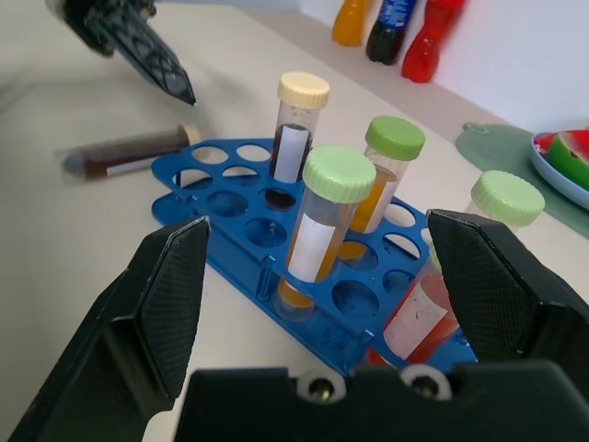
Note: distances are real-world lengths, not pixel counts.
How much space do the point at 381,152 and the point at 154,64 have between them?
0.200 metres

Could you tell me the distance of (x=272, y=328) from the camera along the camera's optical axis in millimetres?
233

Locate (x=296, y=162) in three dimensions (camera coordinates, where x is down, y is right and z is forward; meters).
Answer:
(-0.043, 0.004, 0.271)

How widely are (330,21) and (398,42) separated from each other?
8.86 inches

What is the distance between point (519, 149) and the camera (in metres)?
0.533

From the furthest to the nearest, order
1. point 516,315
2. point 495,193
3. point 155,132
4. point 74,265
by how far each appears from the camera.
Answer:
point 155,132, point 74,265, point 495,193, point 516,315

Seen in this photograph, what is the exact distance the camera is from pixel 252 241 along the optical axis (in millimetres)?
242

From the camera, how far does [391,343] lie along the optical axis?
0.610 ft

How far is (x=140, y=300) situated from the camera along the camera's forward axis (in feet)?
0.205

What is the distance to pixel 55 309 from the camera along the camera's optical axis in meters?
0.210

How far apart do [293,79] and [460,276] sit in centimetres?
19.0

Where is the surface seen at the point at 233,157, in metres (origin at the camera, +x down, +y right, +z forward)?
(-0.050, -0.046, 0.288)

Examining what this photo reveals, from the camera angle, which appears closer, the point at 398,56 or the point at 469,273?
the point at 469,273

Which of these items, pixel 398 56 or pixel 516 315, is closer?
pixel 516 315

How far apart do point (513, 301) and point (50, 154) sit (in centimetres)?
34.9

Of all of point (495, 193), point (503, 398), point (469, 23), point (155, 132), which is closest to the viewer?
point (503, 398)

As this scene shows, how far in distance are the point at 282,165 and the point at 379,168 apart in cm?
7.9

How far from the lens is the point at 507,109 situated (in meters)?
0.614

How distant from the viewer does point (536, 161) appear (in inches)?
18.14

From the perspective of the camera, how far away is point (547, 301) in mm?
60

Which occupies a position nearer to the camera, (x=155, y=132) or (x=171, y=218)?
(x=171, y=218)

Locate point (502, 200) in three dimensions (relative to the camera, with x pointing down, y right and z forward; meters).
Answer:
(-0.010, 0.104, 0.178)
